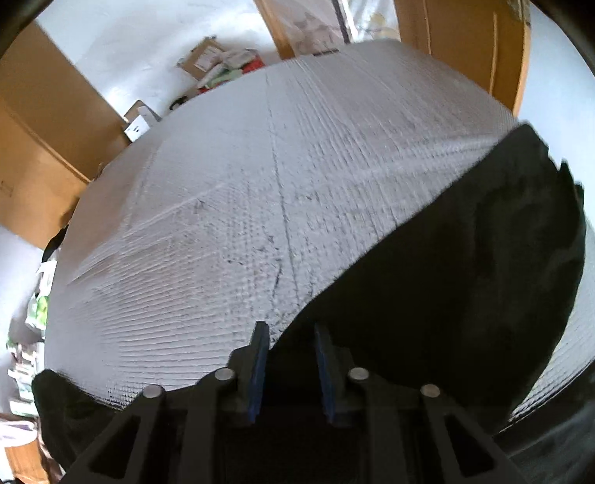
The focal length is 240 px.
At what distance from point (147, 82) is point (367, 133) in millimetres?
1388

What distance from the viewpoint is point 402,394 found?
2.50 inches

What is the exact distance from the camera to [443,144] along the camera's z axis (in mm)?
160

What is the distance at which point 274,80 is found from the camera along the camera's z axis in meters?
0.304

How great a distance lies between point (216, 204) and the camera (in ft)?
0.650

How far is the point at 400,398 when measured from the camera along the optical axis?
6.2 cm

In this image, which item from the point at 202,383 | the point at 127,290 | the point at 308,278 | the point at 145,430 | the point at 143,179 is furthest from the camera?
the point at 143,179

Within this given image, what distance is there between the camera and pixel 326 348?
9.0cm

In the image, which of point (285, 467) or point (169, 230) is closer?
point (285, 467)

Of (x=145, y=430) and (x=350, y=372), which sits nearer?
(x=145, y=430)

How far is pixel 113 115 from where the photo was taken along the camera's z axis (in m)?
0.928

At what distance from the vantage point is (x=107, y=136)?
87.8cm

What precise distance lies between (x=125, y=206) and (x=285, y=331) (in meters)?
0.298

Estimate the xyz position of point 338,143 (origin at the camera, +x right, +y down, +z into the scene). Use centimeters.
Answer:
(3.5, -8.5, 19.0)

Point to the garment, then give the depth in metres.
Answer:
(469, 284), 0.108 metres

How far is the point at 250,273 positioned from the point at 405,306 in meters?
0.099

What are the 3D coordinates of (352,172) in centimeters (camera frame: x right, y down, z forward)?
(4.1, -5.3, 17.0)

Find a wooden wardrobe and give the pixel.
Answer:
(33,148)

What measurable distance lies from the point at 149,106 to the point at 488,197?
154.0cm
